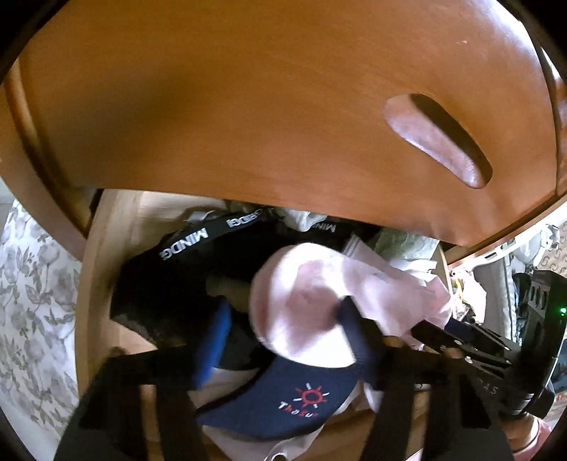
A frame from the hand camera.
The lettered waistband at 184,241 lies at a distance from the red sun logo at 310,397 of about 5.1 inches.
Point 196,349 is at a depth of 3.2 inches.
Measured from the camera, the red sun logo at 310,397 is 4.7 inches away.
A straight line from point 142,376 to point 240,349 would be 2.7 inches long.
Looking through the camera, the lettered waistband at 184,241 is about 4.9 inches away.
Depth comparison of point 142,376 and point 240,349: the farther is point 240,349.
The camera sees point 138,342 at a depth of 5.2 inches.
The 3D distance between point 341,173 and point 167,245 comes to 4.5 inches.
